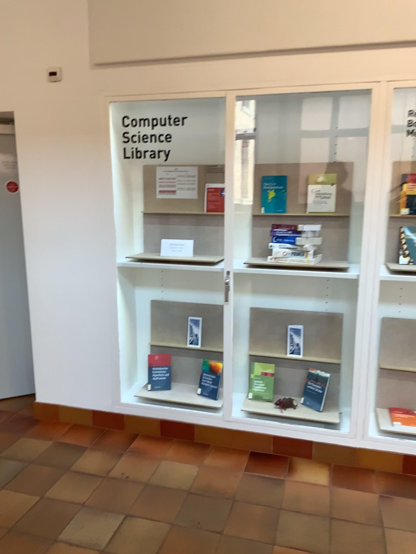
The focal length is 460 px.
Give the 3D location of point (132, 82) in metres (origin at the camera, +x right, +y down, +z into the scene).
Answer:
(-0.44, -1.10, 2.69)

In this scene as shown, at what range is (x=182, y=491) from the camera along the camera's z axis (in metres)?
2.48

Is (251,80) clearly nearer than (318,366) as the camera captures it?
Yes

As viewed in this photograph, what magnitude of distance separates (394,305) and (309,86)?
4.57 feet

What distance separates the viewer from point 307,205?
287 centimetres

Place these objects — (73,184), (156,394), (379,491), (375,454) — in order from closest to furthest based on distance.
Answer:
1. (379,491)
2. (375,454)
3. (73,184)
4. (156,394)

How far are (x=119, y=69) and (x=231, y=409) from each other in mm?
2226

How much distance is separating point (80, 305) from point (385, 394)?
2067mm

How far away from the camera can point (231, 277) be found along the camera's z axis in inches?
123

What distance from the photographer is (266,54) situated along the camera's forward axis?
8.05ft

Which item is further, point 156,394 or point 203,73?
point 156,394

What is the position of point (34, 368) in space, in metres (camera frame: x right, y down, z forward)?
(-1.23, 0.69, 3.29)

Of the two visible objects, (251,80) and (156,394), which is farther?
(156,394)

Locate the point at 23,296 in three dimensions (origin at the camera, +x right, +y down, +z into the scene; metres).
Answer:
(-1.40, 0.20, 3.53)

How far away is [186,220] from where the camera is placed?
10.3ft

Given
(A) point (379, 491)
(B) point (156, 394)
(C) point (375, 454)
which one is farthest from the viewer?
(B) point (156, 394)

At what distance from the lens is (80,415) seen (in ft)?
10.5

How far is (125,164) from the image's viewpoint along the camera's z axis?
312 cm

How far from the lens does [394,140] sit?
2.70 m

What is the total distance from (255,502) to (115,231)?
177 cm

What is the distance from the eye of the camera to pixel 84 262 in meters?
2.99

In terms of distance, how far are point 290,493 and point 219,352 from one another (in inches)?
41.0

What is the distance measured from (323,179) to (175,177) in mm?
967
